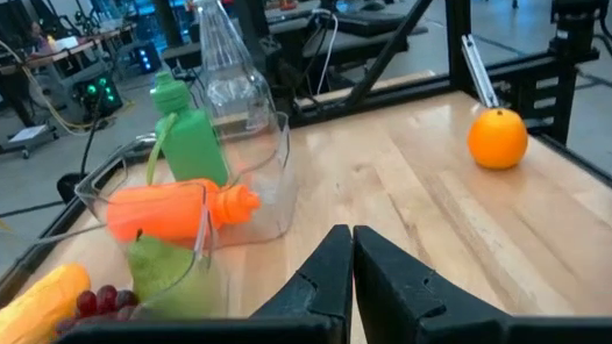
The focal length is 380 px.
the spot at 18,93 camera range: 401 centimeters.
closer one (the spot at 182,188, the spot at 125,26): The spot at 182,188.
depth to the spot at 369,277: 8 centimeters.
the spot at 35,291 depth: 37 centimeters.
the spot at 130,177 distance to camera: 72 centimeters.
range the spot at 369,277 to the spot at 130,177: 73 centimeters.
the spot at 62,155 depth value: 366 centimeters.
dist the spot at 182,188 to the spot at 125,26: 538 centimeters.
